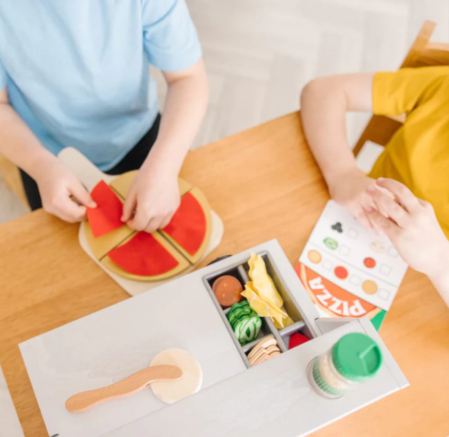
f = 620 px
Query: Would the printed pizza menu seen at (349,268) go between two walls 2.9 in apart? True or false?
Result: false
Query: closest to cam between the printed pizza menu seen at (349,268) and the green toy shaker seen at (345,365)?
Result: the green toy shaker
Query: Taking depth into account, what's the distance between the printed pizza menu seen at (349,268) and the green toy shaker seen at (345,365)?
Result: 15.6 in
